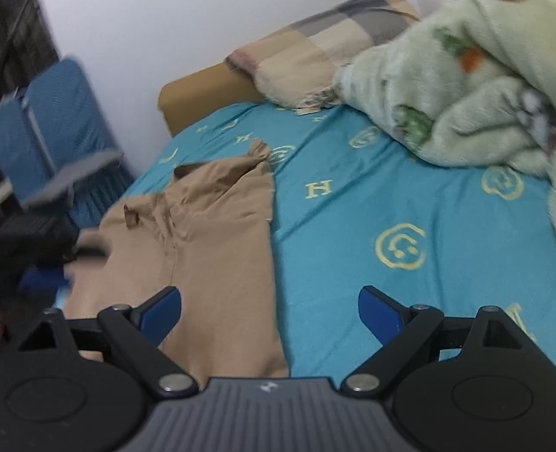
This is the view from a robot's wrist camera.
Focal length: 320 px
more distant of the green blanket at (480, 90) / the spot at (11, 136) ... spot at (11, 136)
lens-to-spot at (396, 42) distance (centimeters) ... 46.3
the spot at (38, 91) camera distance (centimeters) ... 110.4
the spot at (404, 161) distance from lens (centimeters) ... 49.1
